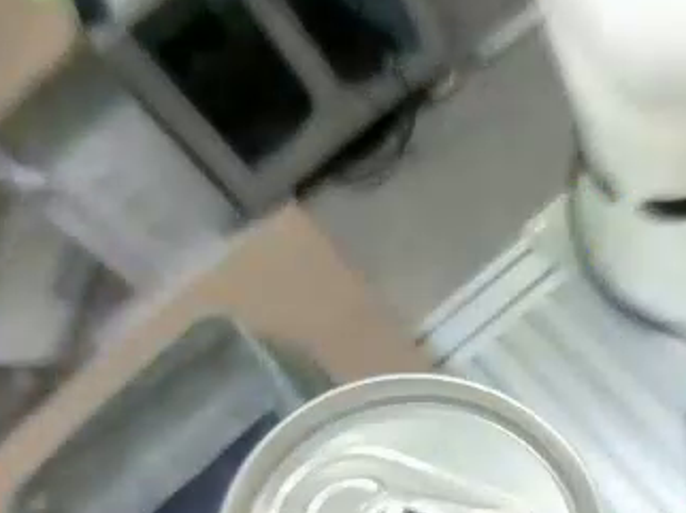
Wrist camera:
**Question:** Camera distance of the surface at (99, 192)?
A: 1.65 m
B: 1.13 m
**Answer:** A

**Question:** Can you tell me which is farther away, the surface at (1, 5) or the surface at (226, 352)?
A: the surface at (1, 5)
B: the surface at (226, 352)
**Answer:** A

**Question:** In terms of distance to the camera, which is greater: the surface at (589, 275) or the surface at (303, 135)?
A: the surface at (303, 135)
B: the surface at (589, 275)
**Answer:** A

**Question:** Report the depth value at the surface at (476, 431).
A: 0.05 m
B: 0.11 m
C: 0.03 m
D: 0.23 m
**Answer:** B

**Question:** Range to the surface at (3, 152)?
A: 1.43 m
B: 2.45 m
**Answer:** A

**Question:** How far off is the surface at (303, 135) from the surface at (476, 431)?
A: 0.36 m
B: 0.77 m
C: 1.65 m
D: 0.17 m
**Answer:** C

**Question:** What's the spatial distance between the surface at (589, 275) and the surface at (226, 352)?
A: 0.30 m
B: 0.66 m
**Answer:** A

